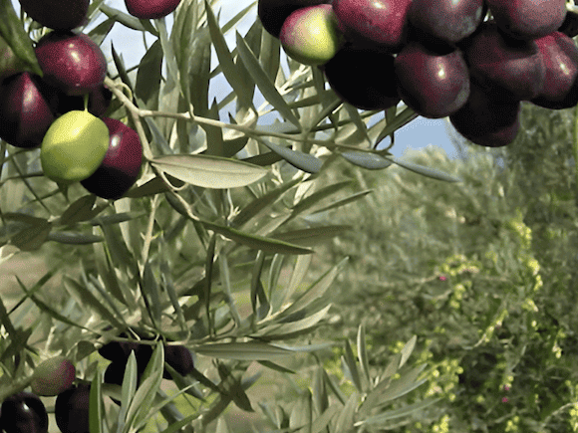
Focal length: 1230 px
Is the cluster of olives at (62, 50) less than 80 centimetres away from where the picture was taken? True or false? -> true
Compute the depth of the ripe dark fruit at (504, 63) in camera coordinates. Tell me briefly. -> Approximately 32.6 centimetres.
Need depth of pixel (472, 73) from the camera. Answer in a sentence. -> It's roughly 33.4 centimetres from the lens.
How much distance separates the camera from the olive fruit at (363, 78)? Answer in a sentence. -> That's 34.3 centimetres.
